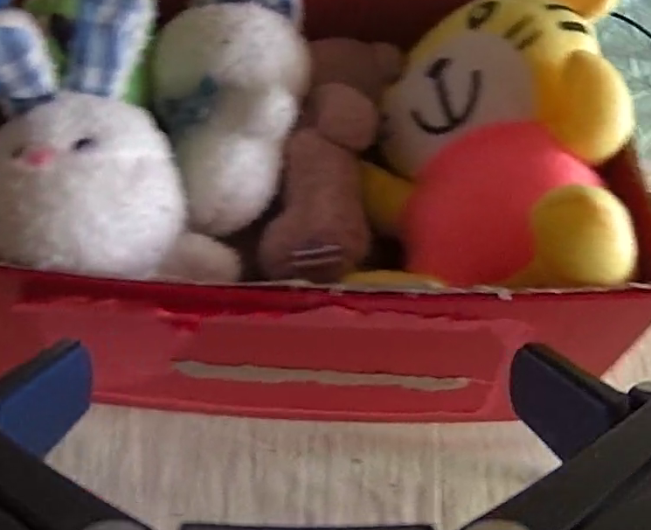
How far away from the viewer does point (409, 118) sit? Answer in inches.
11.2 in
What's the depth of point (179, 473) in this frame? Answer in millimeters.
291 mm
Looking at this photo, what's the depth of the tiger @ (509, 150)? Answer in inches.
9.7 in
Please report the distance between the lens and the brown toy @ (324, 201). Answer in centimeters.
26.7 cm
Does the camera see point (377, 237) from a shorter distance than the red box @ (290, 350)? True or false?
false
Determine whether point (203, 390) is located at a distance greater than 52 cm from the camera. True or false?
false
